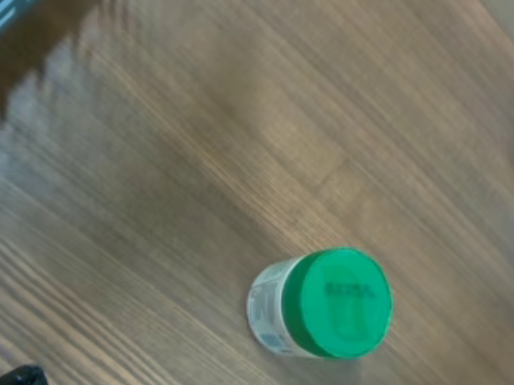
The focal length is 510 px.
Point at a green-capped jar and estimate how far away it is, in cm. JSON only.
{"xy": [321, 299], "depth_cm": 29.7}
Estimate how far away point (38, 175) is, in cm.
31.7
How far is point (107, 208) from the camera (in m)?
0.332
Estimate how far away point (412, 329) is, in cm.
42.9
